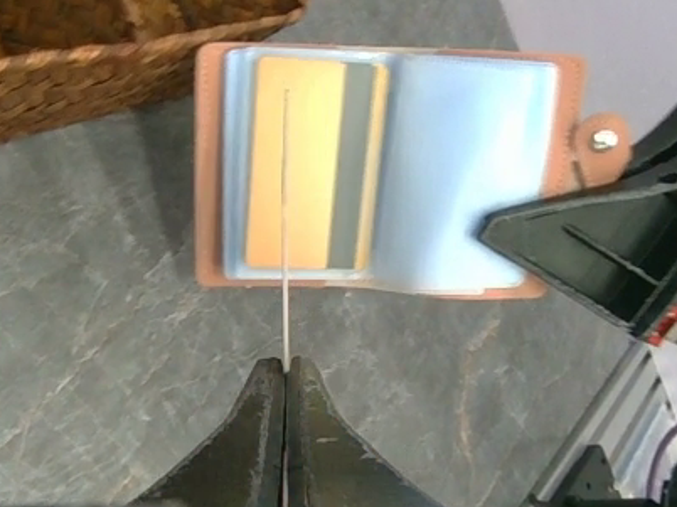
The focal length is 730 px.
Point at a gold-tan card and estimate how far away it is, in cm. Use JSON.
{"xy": [317, 118], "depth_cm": 29.4}
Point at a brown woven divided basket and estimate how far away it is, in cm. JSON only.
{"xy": [88, 17], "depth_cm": 26.6}
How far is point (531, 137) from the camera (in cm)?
29.4
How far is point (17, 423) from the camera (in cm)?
27.0
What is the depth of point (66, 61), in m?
0.232
